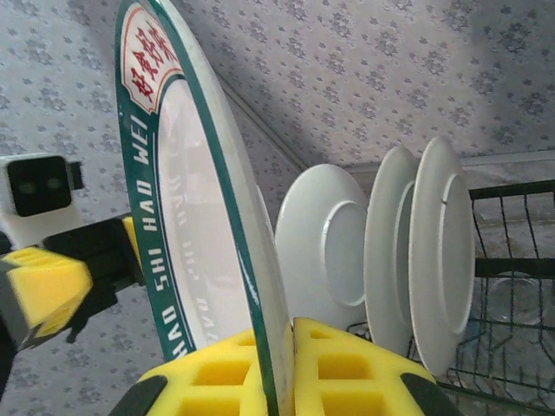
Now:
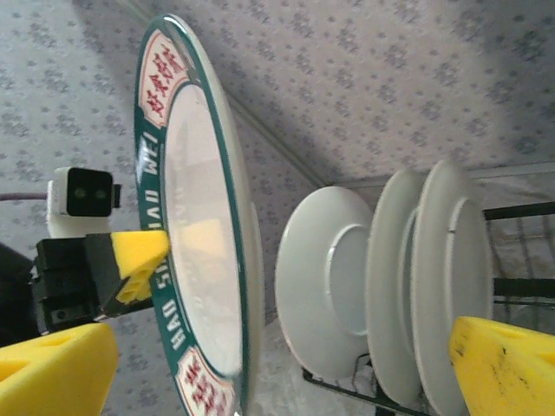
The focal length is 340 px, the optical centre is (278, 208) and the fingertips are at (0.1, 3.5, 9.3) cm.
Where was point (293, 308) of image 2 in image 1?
[290, 278]
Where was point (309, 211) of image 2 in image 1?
[306, 186]
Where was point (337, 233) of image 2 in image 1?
[332, 208]
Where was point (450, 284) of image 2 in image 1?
[442, 249]
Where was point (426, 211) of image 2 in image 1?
[422, 180]
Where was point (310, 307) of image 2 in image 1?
[307, 277]
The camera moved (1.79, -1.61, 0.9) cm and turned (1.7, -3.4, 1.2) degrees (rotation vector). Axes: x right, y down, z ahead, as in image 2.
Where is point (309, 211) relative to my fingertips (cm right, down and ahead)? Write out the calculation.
In image 1: (306, 186)
Lens distortion: small
Without the rotation = (306, 186) rotated by (-1.7, 3.4, -1.2) degrees = (326, 195)
Shift in x = 326 − 309 = 17 px
Pixels from centre = 326 − 278 = 48 px
Depth = (focal length × move right − pixels from centre × move ahead) ÷ shift = (340 × 1.79 − 48 × 0.9) ÷ 17 = (608.6 − 43.2) ÷ 17 = 565.4 ÷ 17 = 33.3 cm
Right of the camera = (x − centre x) × depth ÷ focal length = (309 − 278) × 33.3 ÷ 340 = 3.0 cm
Down from the camera = (y − centre y) × depth ÷ focal length = (211 − 208) × 33.3 ÷ 340 = 0.3 cm
From the fingertips = (right, down, depth) − fingertips = (3.0, 0.3, 33.3) − (0.1, 3.5, 9.3) = (2.9, -3.2, 24.0) cm
Between the fingers? no
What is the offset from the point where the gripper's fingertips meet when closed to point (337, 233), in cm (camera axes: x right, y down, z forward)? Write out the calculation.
In image 1: (332, 208)
Lens distortion: small
Without the rotation = (332, 208) rotated by (-1.7, 3.4, -1.2) degrees = (353, 217)
Shift in x = 353 − 337 = 16 px
Pixels from centre = 353 − 278 = 75 px
Depth = (focal length × move right − pixels from centre × move ahead) ÷ shift = (340 × 1.79 − 75 × 0.9) ÷ 16 = (608.6 − 67.5) ÷ 16 = 541.1 ÷ 16 = 33.8 cm
Right of the camera = (x − centre x) × depth ÷ focal length = (337 − 278) × 33.8 ÷ 340 = 5.9 cm
Down from the camera = (y − centre y) × depth ÷ focal length = (233 − 208) × 33.8 ÷ 340 = 2.5 cm
From the fingertips = (right, down, depth) − fingertips = (5.9, 2.5, 33.8) − (0.1, 3.5, 9.3) = (5.8, -1.0, 24.5) cm
Between the fingers? no
